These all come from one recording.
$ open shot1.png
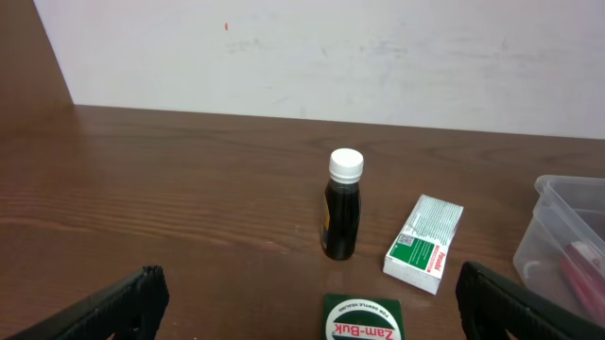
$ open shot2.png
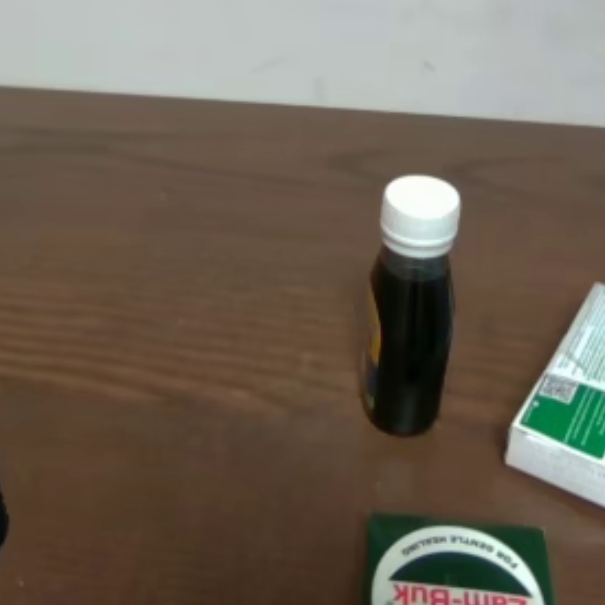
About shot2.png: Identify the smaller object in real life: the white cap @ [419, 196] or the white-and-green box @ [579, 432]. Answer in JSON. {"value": "white cap"}
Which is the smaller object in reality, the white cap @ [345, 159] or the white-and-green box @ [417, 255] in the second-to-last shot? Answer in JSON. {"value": "white cap"}
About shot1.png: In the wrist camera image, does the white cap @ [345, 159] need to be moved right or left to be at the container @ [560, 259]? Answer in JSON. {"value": "right"}
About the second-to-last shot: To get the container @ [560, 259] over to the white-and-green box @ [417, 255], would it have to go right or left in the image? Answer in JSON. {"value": "left"}
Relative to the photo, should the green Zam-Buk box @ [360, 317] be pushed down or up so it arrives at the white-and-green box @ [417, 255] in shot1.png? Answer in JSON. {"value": "up"}
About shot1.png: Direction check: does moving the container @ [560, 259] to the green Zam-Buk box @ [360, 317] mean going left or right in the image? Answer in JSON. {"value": "left"}
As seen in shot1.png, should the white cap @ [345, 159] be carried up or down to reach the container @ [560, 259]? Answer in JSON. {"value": "down"}
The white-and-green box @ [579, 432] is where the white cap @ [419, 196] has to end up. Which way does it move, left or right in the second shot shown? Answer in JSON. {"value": "right"}
